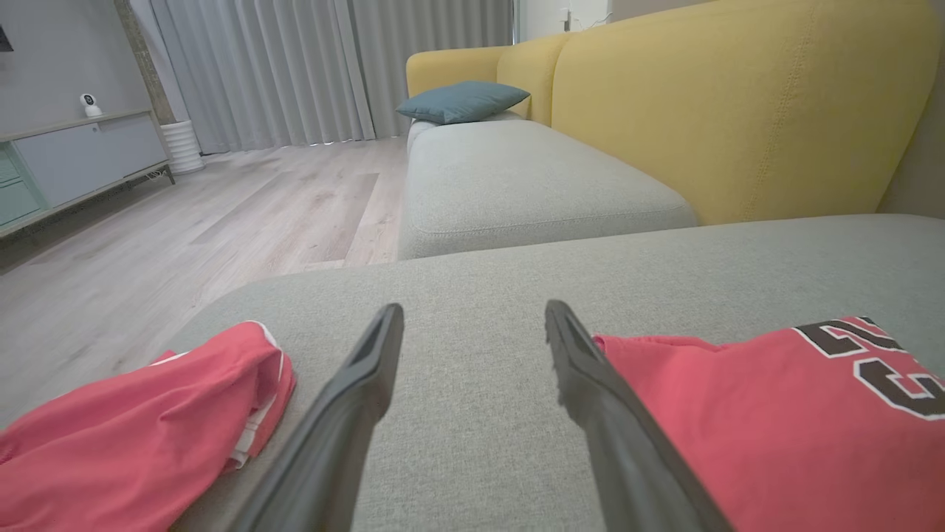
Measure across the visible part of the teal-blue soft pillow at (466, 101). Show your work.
Physical size ≈ 54.6 cm
Edges: (407, 116), (519, 89)
Size in the image = √((519 - 407)² + (116 - 89)²) = 115 px
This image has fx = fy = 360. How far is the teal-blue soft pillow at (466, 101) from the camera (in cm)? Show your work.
Depth = focal length · physical size / size in the image = 360 · 54.6 / 115 = 170.9 cm
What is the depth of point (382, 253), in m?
1.30
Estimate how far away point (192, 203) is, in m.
2.02
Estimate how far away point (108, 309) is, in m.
1.10
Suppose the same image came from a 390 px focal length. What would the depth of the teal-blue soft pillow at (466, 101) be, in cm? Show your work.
Depth = focal length · physical size / size in the image = 390 · 54.6 / 115 = 185.2 cm
